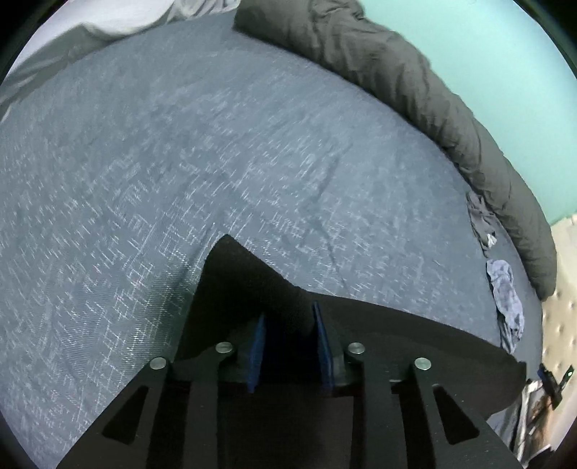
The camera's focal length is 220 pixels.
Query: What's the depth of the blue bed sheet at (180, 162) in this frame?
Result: 19.1 cm
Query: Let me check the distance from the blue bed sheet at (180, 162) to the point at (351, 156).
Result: 22.6 cm
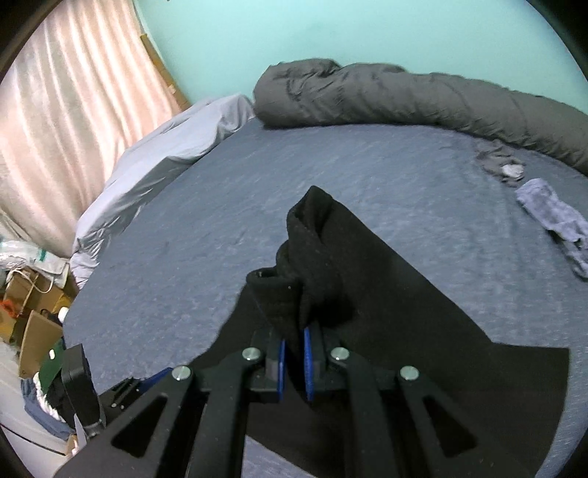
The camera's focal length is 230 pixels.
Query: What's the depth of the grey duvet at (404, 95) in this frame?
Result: 49.0 cm
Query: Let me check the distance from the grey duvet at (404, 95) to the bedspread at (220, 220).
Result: 62.6 cm
